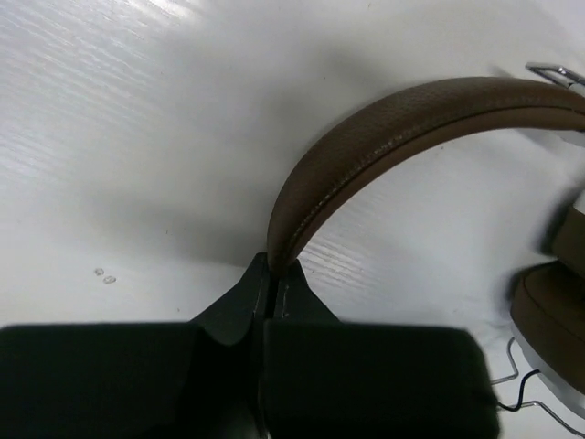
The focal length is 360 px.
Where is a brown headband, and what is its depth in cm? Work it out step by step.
Pixel: (411, 121)
Edges: (271, 214), (546, 84)
Size in pixels = √((546 - 271)² + (214 - 84)²) = 304 px
Physical size ≈ 9.3 cm
Distance = focal length × physical size / size in pixels = 360 × 9.3 / 304 = 11.0 cm
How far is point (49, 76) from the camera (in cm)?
10.7
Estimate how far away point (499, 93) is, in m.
0.102
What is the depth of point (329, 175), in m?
0.105
